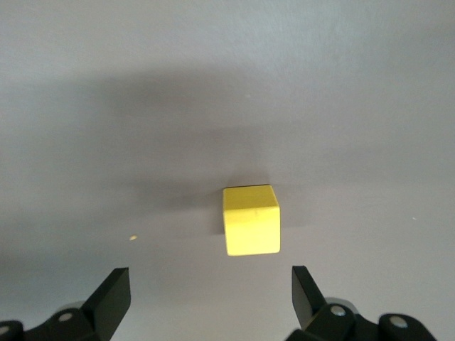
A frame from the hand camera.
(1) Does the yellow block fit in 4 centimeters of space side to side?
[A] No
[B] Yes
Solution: [A]
